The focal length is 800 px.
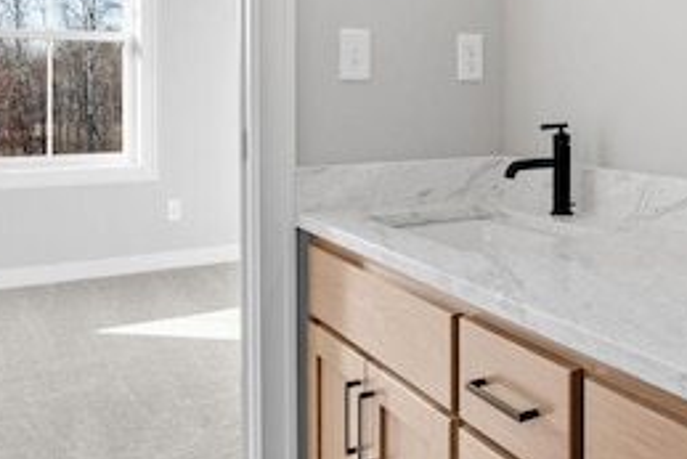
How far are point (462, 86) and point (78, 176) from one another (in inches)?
126

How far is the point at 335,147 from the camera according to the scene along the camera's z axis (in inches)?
74.6

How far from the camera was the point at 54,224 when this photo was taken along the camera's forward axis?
4717 mm

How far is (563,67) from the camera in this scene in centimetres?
182

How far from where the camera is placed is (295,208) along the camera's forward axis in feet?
6.13

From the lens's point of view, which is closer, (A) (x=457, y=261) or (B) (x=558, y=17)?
(A) (x=457, y=261)

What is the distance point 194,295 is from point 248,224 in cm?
258

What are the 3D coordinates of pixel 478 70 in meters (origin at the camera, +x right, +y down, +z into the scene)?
(0.35, -0.41, 2.01)

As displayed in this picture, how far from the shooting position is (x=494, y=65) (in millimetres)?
2025

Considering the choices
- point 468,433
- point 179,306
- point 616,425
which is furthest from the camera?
point 179,306

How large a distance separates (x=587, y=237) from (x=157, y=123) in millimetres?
3660

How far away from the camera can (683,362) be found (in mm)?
800

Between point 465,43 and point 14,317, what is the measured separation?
114 inches

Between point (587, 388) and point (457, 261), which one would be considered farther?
point (457, 261)

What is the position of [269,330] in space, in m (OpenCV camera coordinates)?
(-0.15, 0.21, 1.89)

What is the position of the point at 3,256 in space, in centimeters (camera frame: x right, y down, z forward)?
(-169, 9, 466)

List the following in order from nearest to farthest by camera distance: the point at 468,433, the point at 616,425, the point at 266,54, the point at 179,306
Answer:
the point at 616,425 < the point at 468,433 < the point at 266,54 < the point at 179,306

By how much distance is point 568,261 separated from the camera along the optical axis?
1.27m

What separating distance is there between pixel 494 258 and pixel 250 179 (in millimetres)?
706

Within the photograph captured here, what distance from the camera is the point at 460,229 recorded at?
72.4 inches

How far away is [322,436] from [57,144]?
3.45 metres

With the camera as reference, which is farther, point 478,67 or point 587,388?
point 478,67

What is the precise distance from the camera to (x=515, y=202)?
195 centimetres
